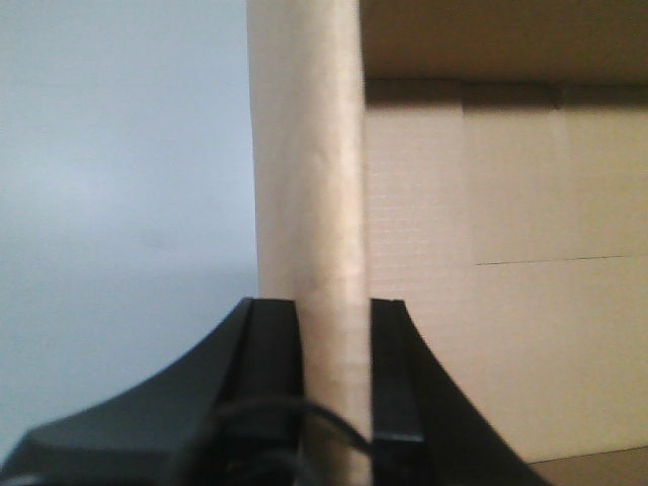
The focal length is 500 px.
Prompt: How far into the scene is the surface at (496, 447), counting from the camera? Tell me briefly.
Response: The distance from the camera to the surface at (496, 447) is 7cm.

Prompt: Camera distance of the surface at (342, 85)? Tell me briefly.
Response: In this image, the depth of the surface at (342, 85) is roughly 9cm.

Prompt: Between the surface at (513, 63) and the box at pixel (305, 152), how far is it? Tell me briefly.
Response: Measured in 3D, the distance from the box at pixel (305, 152) to the surface at (513, 63) is 28cm.

Prompt: whether the surface at (465, 273) is farther from the viewer than the box at pixel (305, 152)
Response: yes

Prompt: From where this photo was taken, how far away is the surface at (524, 249)? Tell me briefly.
Response: The camera is separated from the surface at (524, 249) by 35cm.

Prompt: Could you tell me how far apart the surface at (496, 447) and the surface at (379, 62) really are? Tell me briefly.
Response: Measured in 3D, the distance from the surface at (496, 447) to the surface at (379, 62) is 28cm.

Prompt: Where along the depth axis is the surface at (449, 327), counting from the camera? Tell me briefly.
Response: The estimated depth of the surface at (449, 327) from the camera is 32cm.

